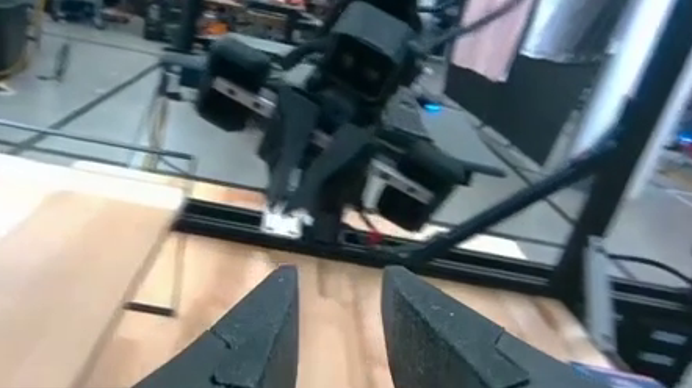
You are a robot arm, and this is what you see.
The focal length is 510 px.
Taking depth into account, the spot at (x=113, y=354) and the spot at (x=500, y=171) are 89.1 cm apart.
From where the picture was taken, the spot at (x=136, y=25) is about 576.3 cm away.
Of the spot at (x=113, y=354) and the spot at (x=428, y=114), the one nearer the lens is the spot at (x=113, y=354).
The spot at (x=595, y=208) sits 70.7 cm from the camera.
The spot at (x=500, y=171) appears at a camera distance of 112.6 cm.
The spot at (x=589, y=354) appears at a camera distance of 64.9 cm.
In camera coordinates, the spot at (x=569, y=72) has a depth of 433.8 cm.
